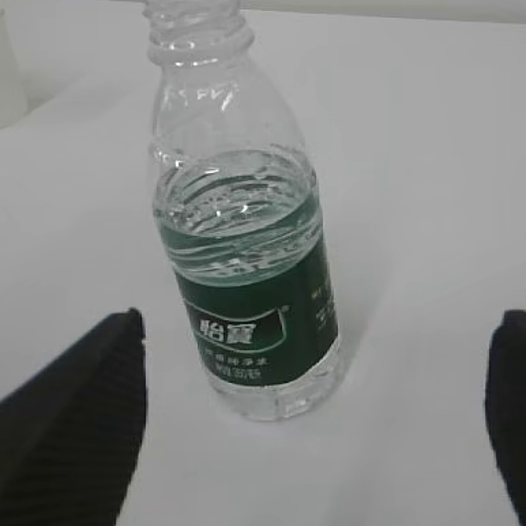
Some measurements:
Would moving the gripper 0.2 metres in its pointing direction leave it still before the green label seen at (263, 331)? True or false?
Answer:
false
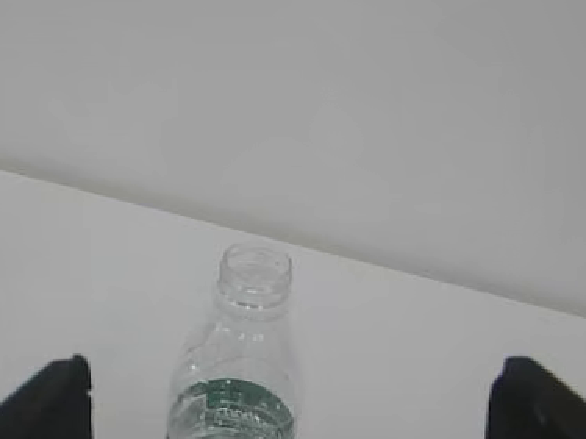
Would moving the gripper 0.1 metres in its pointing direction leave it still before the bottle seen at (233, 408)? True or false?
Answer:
true
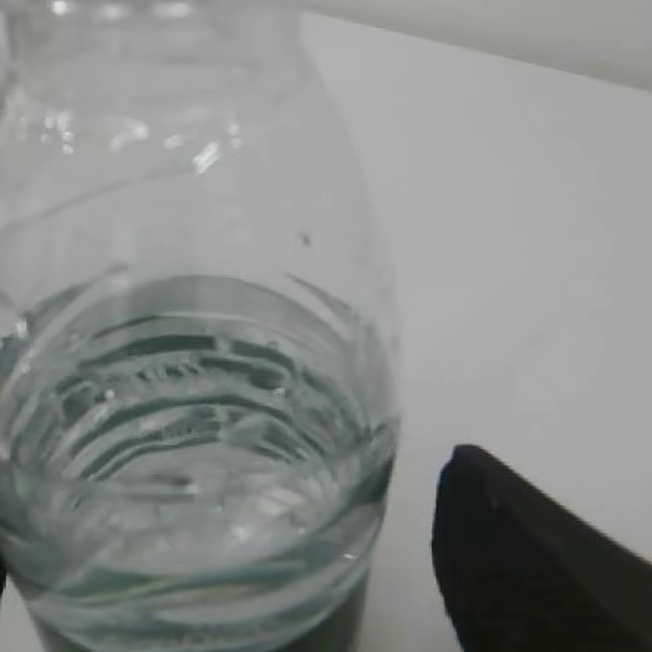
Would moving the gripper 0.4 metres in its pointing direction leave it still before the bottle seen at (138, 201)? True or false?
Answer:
false
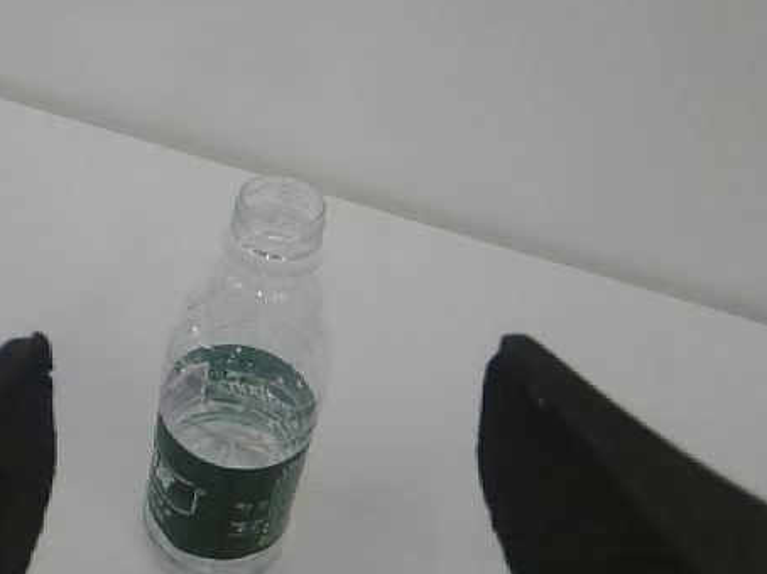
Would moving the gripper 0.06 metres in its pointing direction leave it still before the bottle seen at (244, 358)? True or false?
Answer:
true
